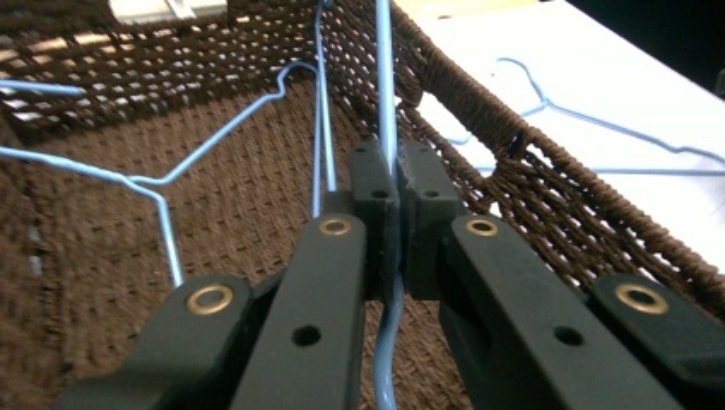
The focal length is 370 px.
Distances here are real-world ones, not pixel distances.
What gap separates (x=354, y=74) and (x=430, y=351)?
0.230 meters

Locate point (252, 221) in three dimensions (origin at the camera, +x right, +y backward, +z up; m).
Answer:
(-0.078, -0.263, -0.011)

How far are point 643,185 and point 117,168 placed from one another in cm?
48.4

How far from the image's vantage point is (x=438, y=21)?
20.11 inches

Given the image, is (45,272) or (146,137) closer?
(45,272)

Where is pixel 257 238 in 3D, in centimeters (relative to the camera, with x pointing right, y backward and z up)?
(-7.2, -25.6, -2.3)

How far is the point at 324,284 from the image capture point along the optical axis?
0.210 ft

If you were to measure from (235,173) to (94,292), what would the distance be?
118 millimetres

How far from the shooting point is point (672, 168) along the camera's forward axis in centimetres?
40.9

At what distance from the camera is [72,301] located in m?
0.210

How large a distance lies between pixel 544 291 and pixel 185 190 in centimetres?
26.0

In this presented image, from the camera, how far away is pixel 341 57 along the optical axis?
13.09 inches

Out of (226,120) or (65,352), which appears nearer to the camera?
(65,352)

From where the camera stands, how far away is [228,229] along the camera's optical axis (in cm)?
25.5

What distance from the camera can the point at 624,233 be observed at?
182 millimetres

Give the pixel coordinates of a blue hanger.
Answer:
(387, 94)

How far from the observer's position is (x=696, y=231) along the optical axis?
354 millimetres
